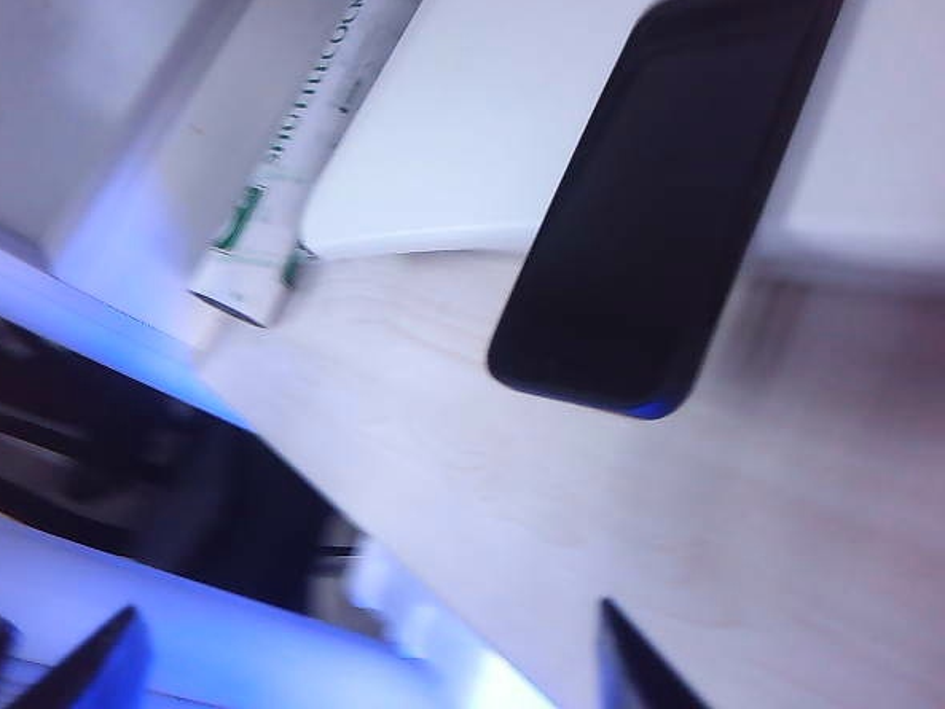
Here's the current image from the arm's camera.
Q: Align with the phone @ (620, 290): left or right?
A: right
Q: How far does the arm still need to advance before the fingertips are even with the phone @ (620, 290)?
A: about 133 mm
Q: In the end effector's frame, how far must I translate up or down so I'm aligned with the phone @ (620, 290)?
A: 25 mm down
